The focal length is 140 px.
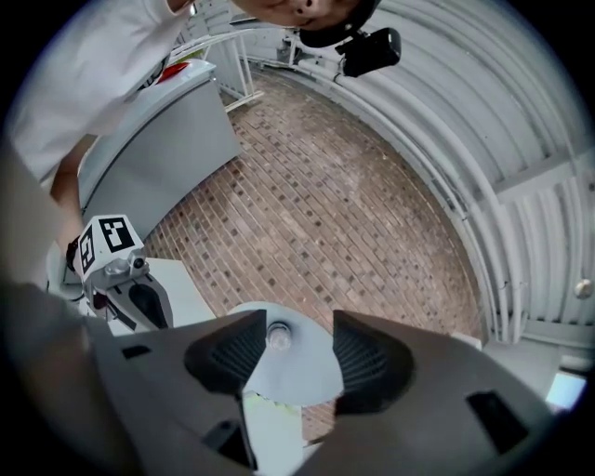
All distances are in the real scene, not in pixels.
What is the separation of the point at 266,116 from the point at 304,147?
1.611 feet

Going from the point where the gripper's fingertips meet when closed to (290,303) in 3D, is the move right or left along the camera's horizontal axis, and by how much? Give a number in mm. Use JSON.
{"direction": "left", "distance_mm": 40}

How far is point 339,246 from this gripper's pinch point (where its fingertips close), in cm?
73.0

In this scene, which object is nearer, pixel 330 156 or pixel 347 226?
pixel 347 226

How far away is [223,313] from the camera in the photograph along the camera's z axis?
0.712 m

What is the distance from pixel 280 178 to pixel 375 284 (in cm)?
87.9

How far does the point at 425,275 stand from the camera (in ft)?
2.584

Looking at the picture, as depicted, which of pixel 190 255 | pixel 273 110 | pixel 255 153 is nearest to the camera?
pixel 190 255

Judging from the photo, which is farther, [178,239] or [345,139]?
[345,139]

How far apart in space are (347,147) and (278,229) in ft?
2.621

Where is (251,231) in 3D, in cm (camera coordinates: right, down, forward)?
(-27.6, -3.9, 79.2)

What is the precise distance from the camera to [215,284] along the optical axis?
0.736 meters

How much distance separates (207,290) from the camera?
0.728m

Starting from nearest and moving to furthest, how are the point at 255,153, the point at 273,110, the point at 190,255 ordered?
the point at 190,255 < the point at 255,153 < the point at 273,110

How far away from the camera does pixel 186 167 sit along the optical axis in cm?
60.1

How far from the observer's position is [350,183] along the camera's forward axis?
2.828ft

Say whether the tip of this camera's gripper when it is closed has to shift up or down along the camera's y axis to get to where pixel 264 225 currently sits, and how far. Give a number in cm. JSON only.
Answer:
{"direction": "up", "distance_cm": 12.9}

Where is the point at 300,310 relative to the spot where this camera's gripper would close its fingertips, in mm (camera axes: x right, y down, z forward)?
(17, 346, 628)

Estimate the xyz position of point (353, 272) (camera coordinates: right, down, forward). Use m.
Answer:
(0.319, 0.200, 0.775)

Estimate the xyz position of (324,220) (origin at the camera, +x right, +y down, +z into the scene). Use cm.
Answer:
(15.3, -10.5, 81.5)

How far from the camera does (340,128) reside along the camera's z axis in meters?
0.946

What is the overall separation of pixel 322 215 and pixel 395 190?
23.84 inches

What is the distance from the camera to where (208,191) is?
32.43 inches

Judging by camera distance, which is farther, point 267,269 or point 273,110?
point 273,110

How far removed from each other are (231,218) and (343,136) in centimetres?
102.8

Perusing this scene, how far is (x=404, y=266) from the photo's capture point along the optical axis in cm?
79.2

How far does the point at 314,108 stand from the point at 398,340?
1533 mm
